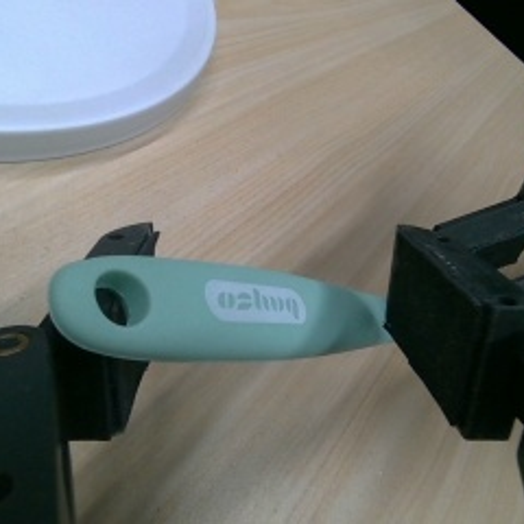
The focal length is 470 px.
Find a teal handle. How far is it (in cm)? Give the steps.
Location: (210, 311)
Endpoints: (219, 265), (219, 359)
Apparent size = 359 − 265 = 94 px
True size ≈ 1.6 cm
Distance = focal length × true size ÷ apparent size = 470 × 1.6 ÷ 94 = 8.0 cm
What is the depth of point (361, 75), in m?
0.27
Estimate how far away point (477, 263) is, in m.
0.09
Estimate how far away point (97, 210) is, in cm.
14.6
